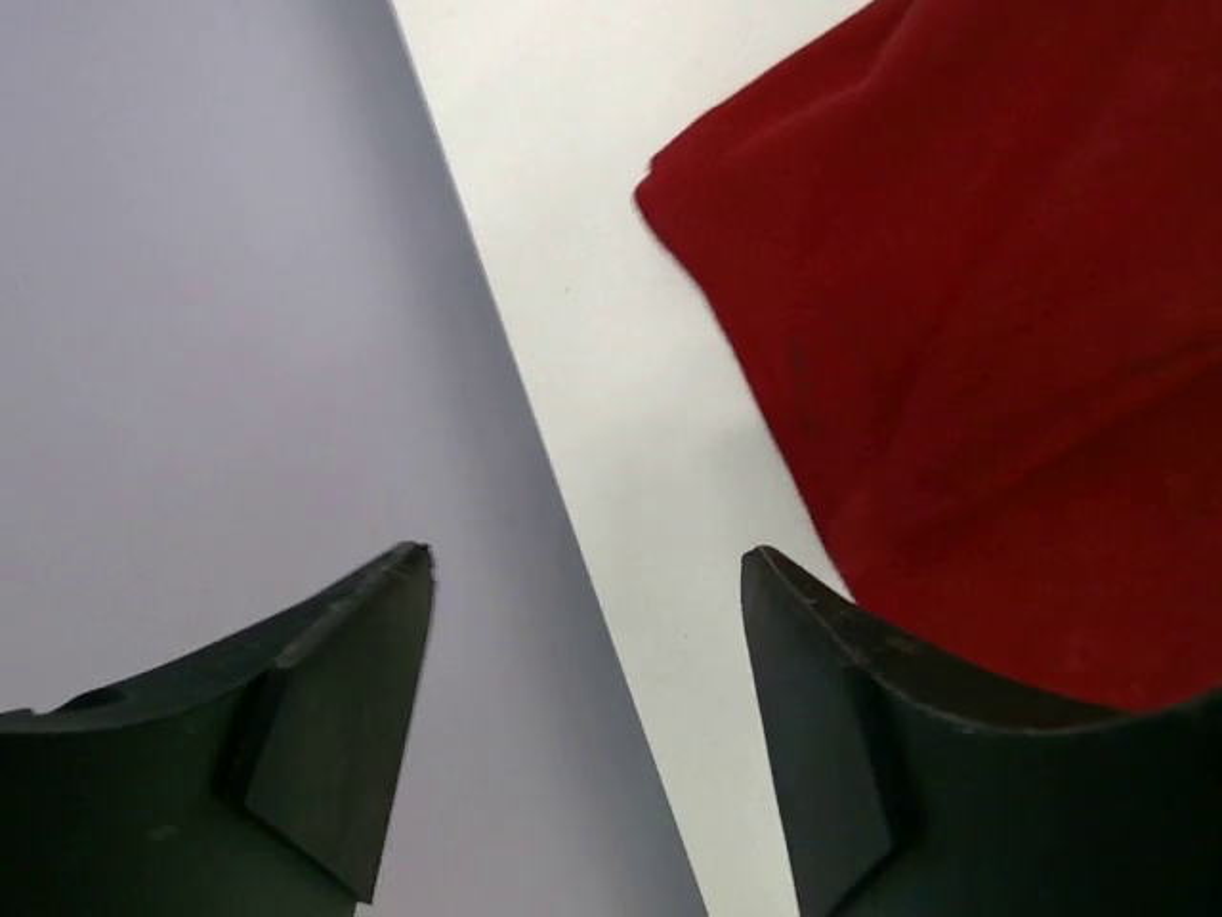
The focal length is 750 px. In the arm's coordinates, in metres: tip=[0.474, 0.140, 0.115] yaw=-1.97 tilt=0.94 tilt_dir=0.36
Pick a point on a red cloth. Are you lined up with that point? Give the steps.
Red cloth: at (948, 228)
Going straight down, the gripper lands at: (814, 463)
Gap right in the picture ≈ 0.032 m
Gap up in the picture ≈ 0.062 m
Picture right, in the arm's axes = (cos(yaw), sin(yaw)) = (cos(-1.97), sin(-1.97)) = (-0.389, -0.921)
Picture up, in the arm's axes = (-sin(yaw), cos(yaw)) = (0.921, -0.389)
Move = gap right × picture right + gap up × picture up = 0.032 × (-0.389, -0.921) + 0.062 × (0.921, -0.389) = (0.045, -0.054) m
Target = tip + move = (0.474, 0.140) + (0.045, -0.054) = (0.519, 0.086) m
Length of the move = √(0.045² + (-0.054)²) = 0.070 m
Lined up (within 0.02 m)? 0.070 ≥ 0.02, so no
